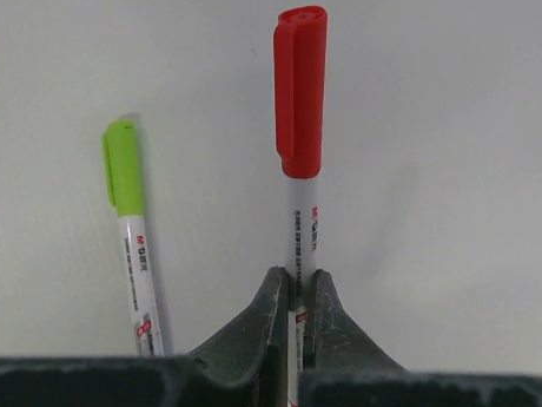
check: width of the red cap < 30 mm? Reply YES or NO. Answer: YES.
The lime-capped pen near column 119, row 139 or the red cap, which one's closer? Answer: The red cap.
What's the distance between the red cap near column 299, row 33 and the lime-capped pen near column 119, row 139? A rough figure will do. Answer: Approximately 126 mm.
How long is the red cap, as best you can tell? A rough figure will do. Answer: Approximately 41 mm.
